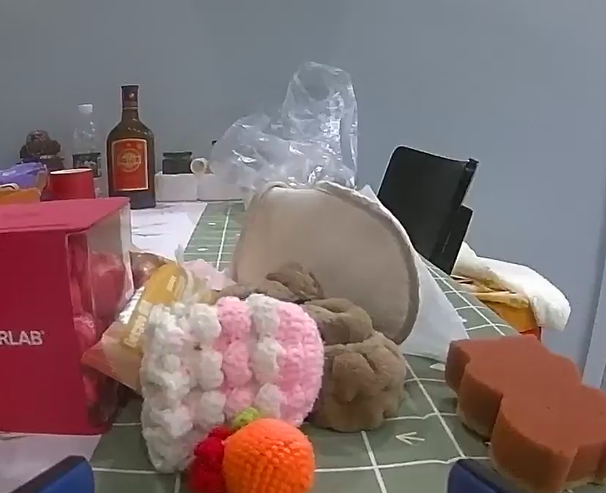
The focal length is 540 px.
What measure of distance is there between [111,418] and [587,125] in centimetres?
143.8

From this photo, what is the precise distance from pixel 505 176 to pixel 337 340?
1169 millimetres

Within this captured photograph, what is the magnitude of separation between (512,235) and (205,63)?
86.9 centimetres

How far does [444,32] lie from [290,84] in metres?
0.426

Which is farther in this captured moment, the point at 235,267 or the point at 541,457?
the point at 235,267

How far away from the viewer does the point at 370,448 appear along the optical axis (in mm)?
276

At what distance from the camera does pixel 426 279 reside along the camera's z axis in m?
0.360

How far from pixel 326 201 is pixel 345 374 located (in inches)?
5.57

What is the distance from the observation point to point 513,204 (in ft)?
4.447

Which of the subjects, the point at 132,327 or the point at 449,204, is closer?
the point at 132,327

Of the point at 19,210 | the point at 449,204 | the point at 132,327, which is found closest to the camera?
the point at 132,327

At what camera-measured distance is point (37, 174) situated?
3.093ft

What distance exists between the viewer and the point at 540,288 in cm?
108.6

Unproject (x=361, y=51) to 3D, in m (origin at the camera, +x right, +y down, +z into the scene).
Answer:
(0.138, -0.457, 1.225)

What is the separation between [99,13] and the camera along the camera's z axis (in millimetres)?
1124

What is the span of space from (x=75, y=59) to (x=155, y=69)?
0.191 metres

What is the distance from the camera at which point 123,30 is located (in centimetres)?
114.3

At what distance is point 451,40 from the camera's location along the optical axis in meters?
1.244

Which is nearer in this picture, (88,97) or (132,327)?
(132,327)

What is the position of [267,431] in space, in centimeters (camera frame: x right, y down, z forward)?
(-1.5, 7.7, 22.2)

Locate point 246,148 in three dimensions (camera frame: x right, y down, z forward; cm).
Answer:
(-9.0, -15.9, 87.7)

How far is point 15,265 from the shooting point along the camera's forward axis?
0.822 ft

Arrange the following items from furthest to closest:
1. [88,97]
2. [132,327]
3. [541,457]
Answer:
[88,97] → [132,327] → [541,457]
